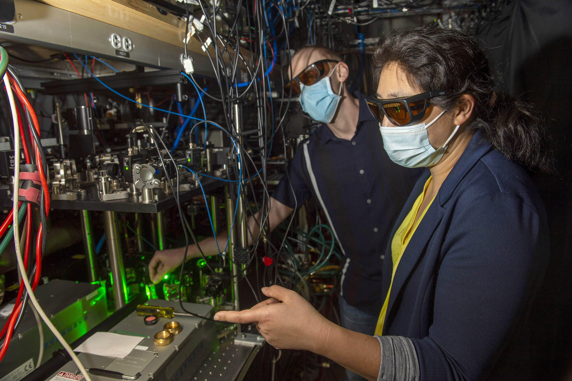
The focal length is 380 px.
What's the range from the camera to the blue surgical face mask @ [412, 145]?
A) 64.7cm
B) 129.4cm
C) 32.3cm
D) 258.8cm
A
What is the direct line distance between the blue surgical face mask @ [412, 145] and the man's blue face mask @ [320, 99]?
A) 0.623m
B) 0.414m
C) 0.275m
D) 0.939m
B
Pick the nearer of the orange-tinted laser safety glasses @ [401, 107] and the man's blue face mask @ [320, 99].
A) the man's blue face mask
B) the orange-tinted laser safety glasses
B
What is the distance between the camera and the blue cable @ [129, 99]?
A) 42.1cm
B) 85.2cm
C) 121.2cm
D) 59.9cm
B
